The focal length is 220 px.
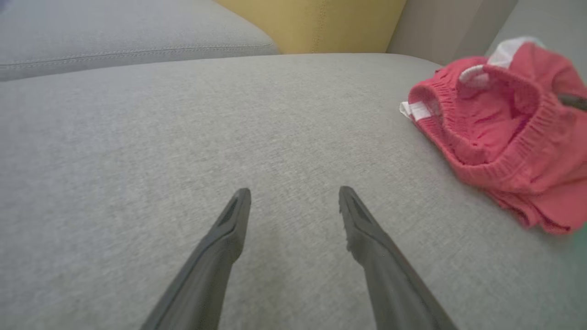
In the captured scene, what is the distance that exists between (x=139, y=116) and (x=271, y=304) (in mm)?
157

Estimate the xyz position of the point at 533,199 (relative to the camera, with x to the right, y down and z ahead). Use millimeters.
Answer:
(164, 17, 146)

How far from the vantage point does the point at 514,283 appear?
126 mm

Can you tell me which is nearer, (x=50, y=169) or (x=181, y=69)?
(x=50, y=169)

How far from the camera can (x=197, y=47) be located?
16.88 inches

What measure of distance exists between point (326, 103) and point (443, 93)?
0.325ft

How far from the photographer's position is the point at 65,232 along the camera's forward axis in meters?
0.096

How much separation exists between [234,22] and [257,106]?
0.469 meters

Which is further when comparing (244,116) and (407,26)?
(407,26)

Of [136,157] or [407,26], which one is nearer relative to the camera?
[136,157]

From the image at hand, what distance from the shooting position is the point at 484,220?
0.506 ft

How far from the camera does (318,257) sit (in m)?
0.110

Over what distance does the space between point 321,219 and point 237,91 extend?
0.151m

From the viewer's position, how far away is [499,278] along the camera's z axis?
12.6 centimetres

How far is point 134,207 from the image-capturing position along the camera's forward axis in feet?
0.360

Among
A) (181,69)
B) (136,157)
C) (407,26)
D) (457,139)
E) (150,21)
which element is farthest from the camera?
(407,26)

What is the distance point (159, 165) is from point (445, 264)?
6.82 inches

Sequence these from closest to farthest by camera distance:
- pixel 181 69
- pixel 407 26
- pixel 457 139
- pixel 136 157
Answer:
pixel 136 157, pixel 457 139, pixel 181 69, pixel 407 26

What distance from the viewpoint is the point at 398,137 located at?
0.658 ft

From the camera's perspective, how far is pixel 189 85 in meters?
0.210

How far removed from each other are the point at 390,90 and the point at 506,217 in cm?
18.8

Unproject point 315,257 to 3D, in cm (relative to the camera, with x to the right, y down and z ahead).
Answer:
(1.1, 4.1, 11.0)

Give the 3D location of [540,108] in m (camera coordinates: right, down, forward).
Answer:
(0.150, -0.040, 0.128)
